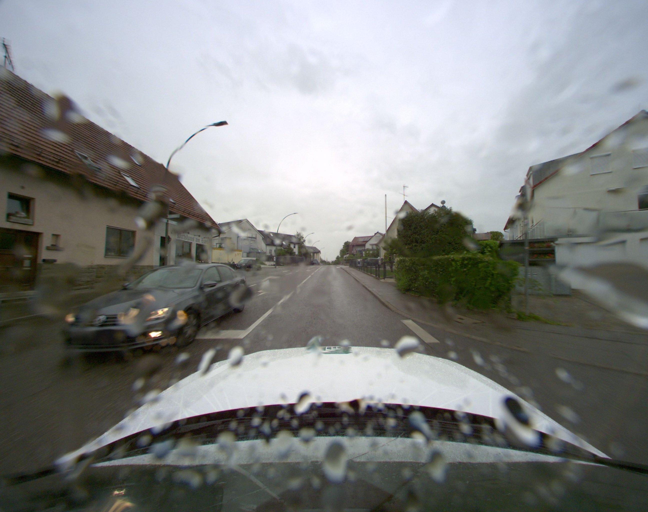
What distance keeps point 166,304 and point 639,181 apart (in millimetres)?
23936

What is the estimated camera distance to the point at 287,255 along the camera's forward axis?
64.1 metres

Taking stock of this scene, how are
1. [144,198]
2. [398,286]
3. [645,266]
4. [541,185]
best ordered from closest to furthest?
[398,286] → [645,266] → [144,198] → [541,185]

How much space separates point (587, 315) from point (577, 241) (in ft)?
27.3

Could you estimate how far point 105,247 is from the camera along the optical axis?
473 inches

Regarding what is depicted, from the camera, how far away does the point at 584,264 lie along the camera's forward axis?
1163cm

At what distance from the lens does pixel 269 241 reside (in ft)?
253

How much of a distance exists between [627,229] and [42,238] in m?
25.1

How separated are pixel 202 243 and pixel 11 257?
1248 cm

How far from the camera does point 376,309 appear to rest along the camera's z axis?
6.85 metres

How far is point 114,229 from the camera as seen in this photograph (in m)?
12.6

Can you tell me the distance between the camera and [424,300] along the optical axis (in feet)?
24.9

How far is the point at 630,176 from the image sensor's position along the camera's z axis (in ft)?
47.6

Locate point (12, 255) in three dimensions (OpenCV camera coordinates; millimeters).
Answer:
(-11268, 28, 8640)

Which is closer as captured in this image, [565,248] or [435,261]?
[435,261]

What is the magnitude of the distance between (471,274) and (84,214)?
15728 millimetres

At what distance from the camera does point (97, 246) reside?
11.6 meters

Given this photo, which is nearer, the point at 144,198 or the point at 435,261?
the point at 435,261

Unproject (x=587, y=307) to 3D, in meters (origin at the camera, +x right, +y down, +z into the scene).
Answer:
(7.40, 1.50, 6.92)

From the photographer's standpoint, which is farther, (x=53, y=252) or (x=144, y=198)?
(x=144, y=198)

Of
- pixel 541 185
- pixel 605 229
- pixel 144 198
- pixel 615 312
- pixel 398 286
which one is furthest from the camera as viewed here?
pixel 541 185

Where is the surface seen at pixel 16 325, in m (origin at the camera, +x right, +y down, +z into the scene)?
(-7.93, 1.77, 6.17)

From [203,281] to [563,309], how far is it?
9598 millimetres
